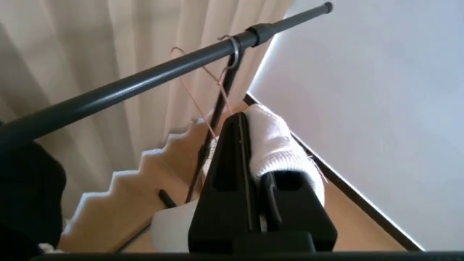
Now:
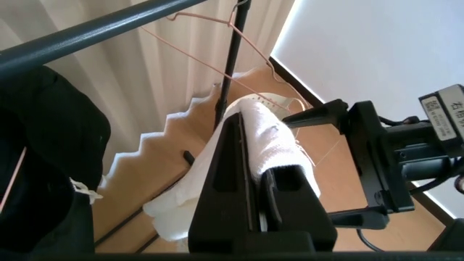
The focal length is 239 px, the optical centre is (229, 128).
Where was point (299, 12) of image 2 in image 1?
[274, 56]
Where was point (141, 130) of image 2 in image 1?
[113, 168]
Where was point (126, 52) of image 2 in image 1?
hidden
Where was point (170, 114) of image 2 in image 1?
[145, 150]
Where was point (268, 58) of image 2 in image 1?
[244, 95]
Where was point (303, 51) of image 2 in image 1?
[278, 90]
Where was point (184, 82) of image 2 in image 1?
[162, 119]
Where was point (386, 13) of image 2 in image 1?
[351, 62]
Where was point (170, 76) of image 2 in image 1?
[149, 114]
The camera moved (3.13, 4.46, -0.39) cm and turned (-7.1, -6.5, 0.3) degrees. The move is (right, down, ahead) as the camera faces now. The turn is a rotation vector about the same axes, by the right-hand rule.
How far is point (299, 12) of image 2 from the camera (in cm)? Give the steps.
Match in image 1: (274, 56)
Lens distortion: small
Corrected for the turn = (274, 56) rotated by (7.1, 6.5, -0.3) degrees = (305, 19)
Shift in y = 19 - 12 = 7 px, too small to triangulate
Depth ≈ 144.4 cm
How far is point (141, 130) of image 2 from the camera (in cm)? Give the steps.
Match in image 1: (113, 168)
Lens distortion: small
Corrected for the turn = (113, 168) rotated by (7.1, 6.5, -0.3) degrees = (146, 137)
Shift in y = 137 - 130 = 7 px, too small to triangulate
Depth ≈ 138.7 cm
